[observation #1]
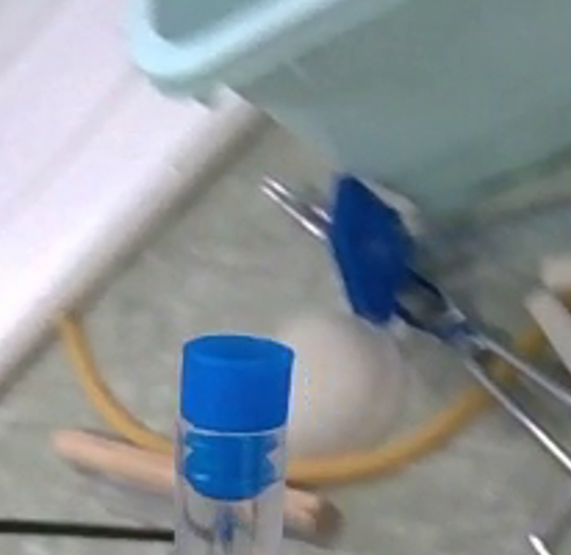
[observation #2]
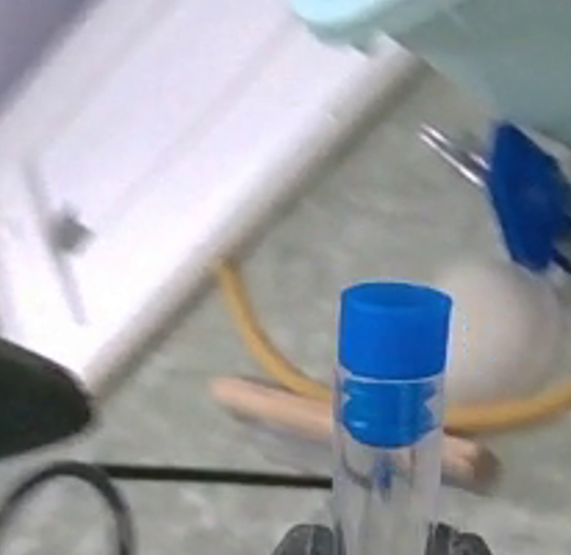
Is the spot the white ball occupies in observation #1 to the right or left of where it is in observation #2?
left

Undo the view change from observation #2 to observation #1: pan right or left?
left

